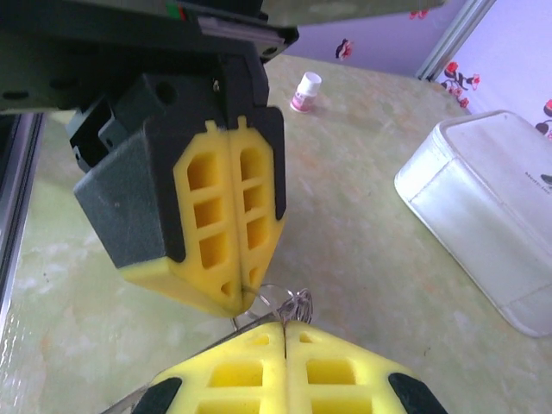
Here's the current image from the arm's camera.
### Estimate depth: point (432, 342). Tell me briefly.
The depth is 32.2 cm.

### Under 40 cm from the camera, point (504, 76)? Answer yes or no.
no

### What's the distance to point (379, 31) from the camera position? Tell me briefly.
68.9 cm, roughly.

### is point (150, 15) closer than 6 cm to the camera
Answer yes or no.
no

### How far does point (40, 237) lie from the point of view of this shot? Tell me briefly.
I'd estimate 26.4 cm.

